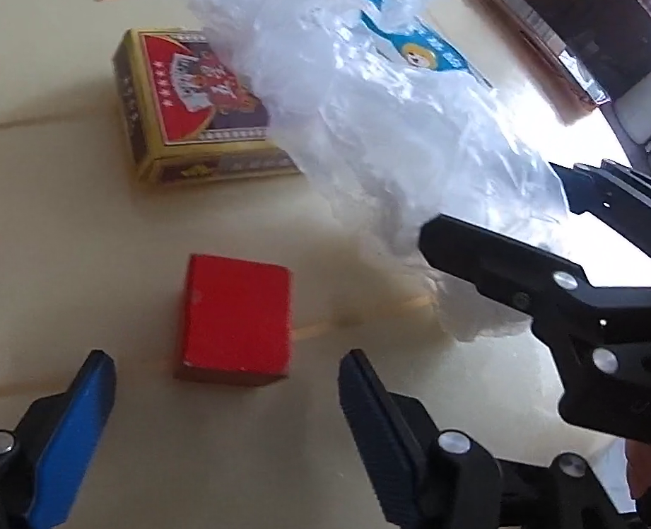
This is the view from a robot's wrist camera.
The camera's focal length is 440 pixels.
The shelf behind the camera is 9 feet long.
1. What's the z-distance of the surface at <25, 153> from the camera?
Around 126 mm.
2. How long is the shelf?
The shelf is 9 feet long.
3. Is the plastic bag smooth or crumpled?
Crumpled
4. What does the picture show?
A red block sits on a pale surface between open black and blue gripper fingers, with a playing-card box, a crumpled clear plastic bag and another black mechanical arm nearby.
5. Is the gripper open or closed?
The gripper is open.
